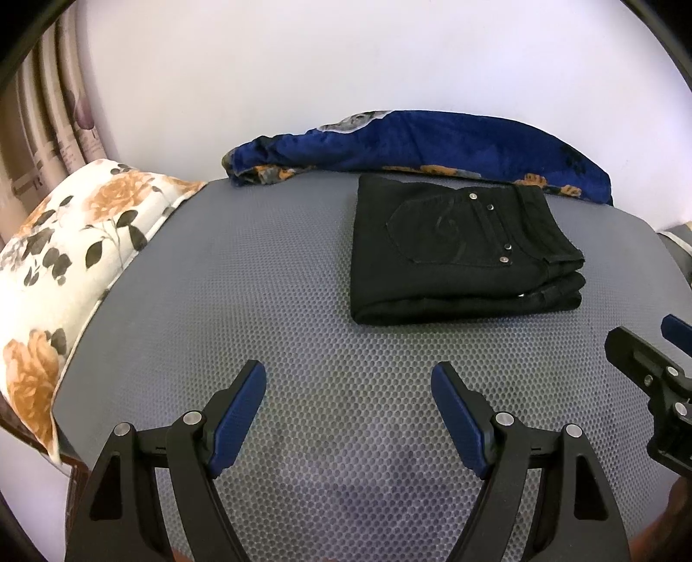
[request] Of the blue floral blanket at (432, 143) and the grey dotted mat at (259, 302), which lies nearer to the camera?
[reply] the grey dotted mat
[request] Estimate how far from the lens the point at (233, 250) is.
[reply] 13.5 in
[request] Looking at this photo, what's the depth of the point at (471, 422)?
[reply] 2.8 in
